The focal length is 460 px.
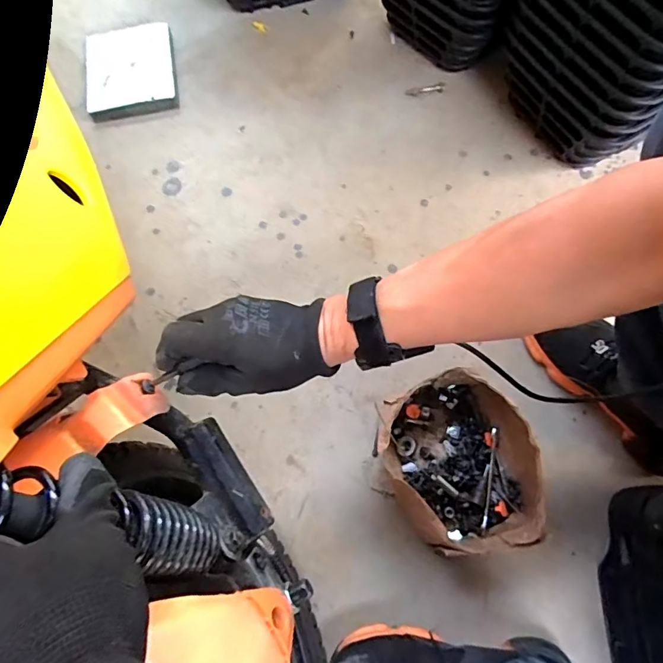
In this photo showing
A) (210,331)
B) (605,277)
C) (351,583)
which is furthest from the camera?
(351,583)

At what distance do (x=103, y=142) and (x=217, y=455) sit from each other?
68.0cm

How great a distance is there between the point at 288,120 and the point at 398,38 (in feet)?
0.89

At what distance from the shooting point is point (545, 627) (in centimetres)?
54.9

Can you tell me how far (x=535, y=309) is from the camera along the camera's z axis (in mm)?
297

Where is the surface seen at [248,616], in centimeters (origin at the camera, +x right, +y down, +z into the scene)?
(-5.6, 19.2, 31.0)

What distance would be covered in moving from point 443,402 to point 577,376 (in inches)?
6.83

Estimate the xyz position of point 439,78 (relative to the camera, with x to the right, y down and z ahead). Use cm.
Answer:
(19.4, -45.4, 82.6)

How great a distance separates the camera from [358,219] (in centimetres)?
74.2

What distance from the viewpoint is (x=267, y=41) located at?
2.870 feet

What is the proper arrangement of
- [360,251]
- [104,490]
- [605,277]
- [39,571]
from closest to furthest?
[39,571] → [104,490] → [605,277] → [360,251]

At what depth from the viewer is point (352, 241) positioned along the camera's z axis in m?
0.73

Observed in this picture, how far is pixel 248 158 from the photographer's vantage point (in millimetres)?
793

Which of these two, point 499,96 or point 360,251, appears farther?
point 499,96

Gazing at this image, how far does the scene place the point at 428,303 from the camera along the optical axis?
316 millimetres

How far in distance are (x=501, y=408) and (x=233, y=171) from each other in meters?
0.57

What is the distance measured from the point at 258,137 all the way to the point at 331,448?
1.772ft

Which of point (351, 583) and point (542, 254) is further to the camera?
point (351, 583)

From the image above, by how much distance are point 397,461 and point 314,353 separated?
0.33 m

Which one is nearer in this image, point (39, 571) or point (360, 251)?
point (39, 571)

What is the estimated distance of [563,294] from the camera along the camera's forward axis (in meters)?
0.29

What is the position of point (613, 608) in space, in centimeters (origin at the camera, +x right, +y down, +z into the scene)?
(33.3, 32.7, 54.3)

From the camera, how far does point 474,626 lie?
1.817ft
